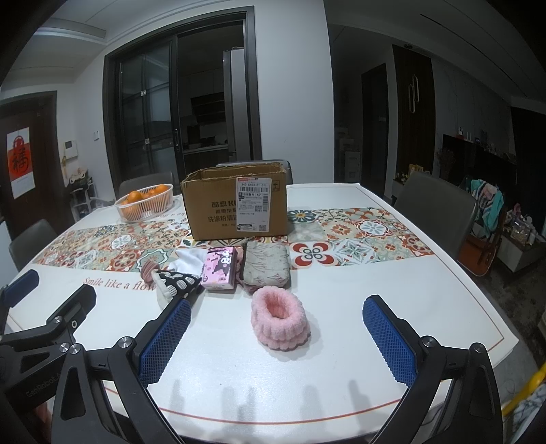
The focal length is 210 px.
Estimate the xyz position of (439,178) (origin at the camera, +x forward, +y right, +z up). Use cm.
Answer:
(50.8, 52.3, 18.1)

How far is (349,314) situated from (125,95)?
94.59 inches

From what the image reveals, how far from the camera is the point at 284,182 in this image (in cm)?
43.0

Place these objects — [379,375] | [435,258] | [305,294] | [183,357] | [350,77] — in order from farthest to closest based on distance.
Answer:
[350,77], [435,258], [305,294], [183,357], [379,375]

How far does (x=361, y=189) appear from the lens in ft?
2.67

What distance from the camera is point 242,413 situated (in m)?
0.16

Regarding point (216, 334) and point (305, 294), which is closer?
point (216, 334)

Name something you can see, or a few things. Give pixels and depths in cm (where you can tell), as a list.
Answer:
- open cardboard box (235,205): 45.0 cm
- pink fluffy band (280,321)
- folded grey cloth (266,266): 34.2 cm
- pink tissue pack (220,272): 32.5 cm

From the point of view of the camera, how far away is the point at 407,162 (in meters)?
2.27

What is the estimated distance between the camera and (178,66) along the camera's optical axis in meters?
1.28

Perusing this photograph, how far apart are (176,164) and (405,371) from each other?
6.566ft

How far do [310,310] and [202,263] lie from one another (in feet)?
0.71

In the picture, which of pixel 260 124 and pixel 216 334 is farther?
pixel 260 124

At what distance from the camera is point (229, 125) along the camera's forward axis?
5.535ft

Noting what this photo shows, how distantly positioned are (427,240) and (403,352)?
48.9cm

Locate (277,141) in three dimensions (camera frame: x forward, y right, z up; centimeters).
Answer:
(153.7, 1.0, 73.1)

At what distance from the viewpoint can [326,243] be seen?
0.46m

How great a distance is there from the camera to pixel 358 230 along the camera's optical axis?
503 mm
